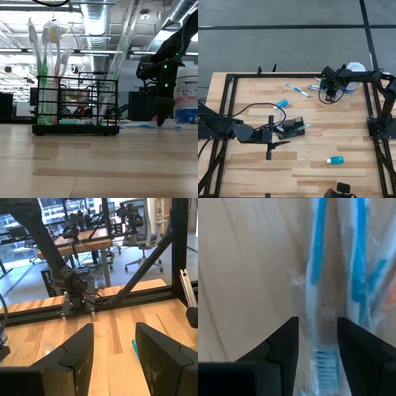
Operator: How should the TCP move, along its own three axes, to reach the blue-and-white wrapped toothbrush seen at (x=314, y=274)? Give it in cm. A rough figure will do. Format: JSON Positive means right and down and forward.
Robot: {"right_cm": 0, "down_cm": -3, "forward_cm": 1}
